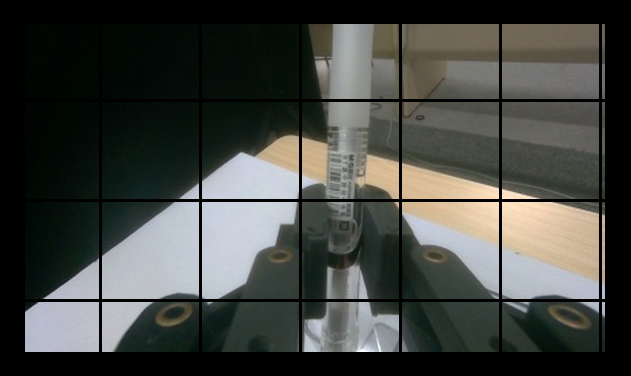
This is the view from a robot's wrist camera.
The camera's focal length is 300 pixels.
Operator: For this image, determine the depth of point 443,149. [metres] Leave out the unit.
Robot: 1.45
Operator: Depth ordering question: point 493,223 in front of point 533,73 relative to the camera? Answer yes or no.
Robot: yes
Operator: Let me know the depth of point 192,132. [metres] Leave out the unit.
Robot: 1.03
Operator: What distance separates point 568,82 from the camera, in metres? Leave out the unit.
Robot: 1.64
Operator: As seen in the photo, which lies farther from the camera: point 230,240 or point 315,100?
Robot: point 315,100
